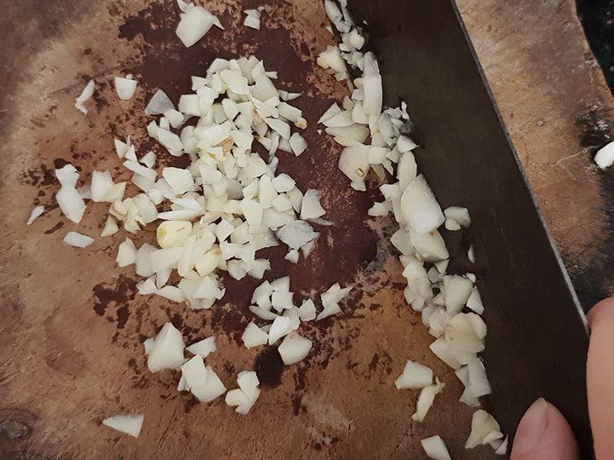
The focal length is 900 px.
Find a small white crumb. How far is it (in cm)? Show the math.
Position in the image: (125, 424)
Opposite edges: (102, 421), (141, 426)
Apparent size = √((141 − 102)² + (426 − 421)²) = 39 px
Actual size ≈ 1.1 cm
Distance from the camera = focal length × actual size ÷ apparent size = 900 × 1.1 ÷ 39 = 25.4 cm
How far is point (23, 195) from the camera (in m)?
0.265
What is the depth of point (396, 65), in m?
0.269
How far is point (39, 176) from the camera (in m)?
0.267
